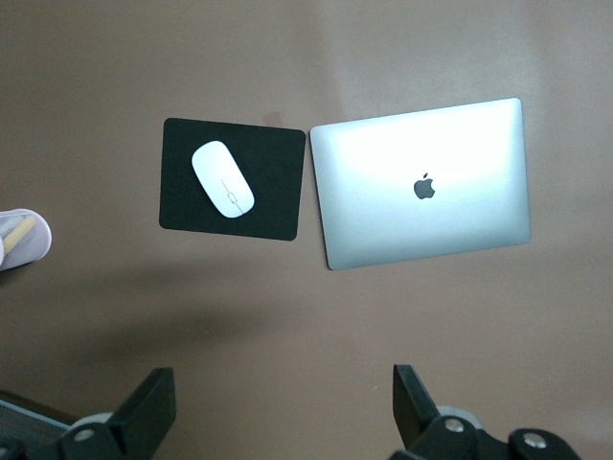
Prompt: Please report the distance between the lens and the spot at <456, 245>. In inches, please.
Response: roughly 21.7 in

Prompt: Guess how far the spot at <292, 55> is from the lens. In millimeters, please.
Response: roughly 522 mm

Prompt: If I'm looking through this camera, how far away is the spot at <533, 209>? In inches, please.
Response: roughly 21.6 in

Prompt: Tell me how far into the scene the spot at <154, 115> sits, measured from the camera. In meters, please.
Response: roughly 0.533 m

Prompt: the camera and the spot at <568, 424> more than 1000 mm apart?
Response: no

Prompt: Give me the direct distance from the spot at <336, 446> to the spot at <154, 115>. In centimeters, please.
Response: roughly 58.4 cm

